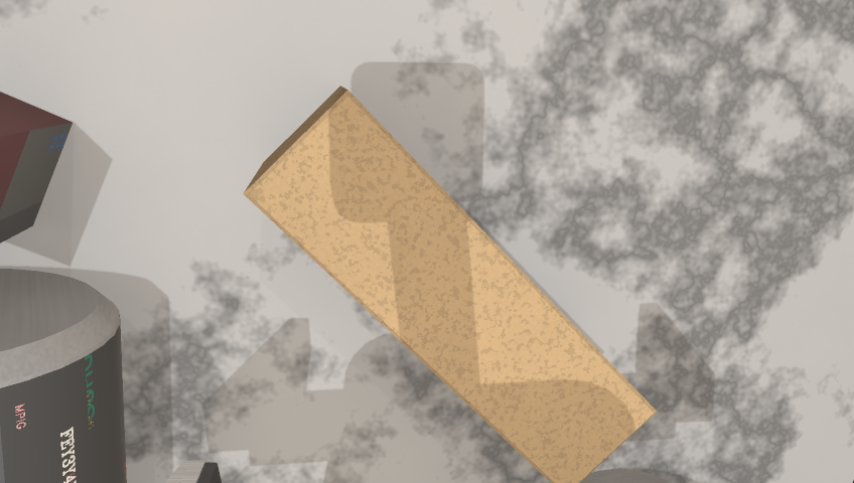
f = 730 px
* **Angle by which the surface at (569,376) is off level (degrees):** 0
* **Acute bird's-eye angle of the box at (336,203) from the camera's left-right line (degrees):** 46
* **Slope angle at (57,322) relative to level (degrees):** 90
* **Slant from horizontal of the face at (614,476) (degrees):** 80
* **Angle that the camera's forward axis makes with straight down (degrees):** 15
